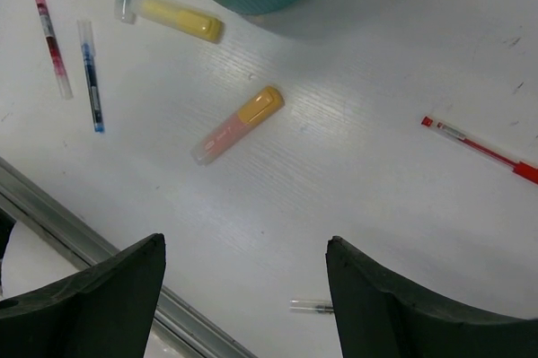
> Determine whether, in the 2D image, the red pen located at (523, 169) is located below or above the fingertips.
Above
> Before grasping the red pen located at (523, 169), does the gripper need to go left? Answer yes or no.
No
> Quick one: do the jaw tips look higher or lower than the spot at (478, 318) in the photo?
Higher
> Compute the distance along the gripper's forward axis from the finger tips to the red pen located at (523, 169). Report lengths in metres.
0.125
